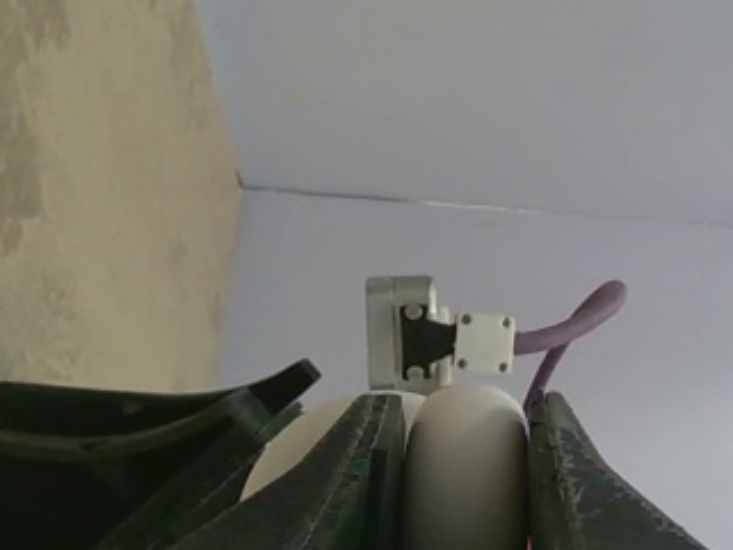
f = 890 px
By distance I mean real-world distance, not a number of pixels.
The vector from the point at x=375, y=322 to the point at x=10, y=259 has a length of 20.2 centimeters.
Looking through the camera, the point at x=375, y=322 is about 28.7 centimeters away.
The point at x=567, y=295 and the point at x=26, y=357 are 67.6 centimeters apart.
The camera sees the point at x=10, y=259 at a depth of 41.4 centimeters.
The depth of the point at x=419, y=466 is 13.2 centimeters.
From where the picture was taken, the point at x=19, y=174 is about 41.4 centimeters away.
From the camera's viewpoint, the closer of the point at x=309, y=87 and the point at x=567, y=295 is the point at x=309, y=87.
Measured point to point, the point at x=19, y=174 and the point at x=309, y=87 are 46.8 centimeters apart.
